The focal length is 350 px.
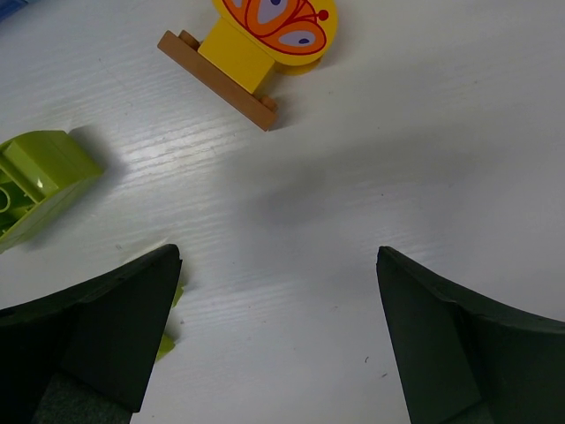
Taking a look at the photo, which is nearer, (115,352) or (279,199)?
(115,352)

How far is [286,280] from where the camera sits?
21.9 cm

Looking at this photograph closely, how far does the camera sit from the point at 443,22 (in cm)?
18.7

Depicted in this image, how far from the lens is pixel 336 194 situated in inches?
8.15

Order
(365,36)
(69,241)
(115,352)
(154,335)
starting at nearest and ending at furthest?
(115,352) < (154,335) < (365,36) < (69,241)

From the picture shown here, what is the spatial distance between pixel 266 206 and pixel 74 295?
0.419 feet

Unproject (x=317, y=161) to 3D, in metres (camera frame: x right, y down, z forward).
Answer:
(0.016, -0.028, 0.203)

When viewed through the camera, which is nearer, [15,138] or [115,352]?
[115,352]

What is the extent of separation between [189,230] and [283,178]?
65mm

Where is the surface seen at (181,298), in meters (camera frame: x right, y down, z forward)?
(-0.069, 0.056, 0.220)

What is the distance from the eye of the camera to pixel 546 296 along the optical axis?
225 millimetres

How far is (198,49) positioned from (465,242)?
18.8 centimetres

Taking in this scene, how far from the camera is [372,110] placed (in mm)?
197

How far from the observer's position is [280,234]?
0.212 metres

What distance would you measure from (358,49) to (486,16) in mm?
72

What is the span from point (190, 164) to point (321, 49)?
97mm

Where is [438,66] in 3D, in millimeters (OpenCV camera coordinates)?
(83, -80, 192)

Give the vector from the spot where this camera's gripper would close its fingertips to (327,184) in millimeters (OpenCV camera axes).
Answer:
(28, -34, 56)

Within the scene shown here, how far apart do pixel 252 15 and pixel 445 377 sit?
0.158 m

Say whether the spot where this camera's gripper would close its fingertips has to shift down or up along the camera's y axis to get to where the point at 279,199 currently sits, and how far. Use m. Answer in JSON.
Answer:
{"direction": "up", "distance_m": 0.025}

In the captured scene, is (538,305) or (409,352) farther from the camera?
(538,305)

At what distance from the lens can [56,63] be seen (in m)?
0.188

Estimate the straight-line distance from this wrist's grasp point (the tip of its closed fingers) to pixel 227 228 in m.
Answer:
0.070

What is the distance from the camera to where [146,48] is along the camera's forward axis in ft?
0.614

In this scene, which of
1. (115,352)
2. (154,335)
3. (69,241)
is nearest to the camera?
(115,352)

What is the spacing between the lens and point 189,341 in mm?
227

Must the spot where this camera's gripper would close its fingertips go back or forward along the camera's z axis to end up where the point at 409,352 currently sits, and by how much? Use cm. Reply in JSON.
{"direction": "back", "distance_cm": 4.1}
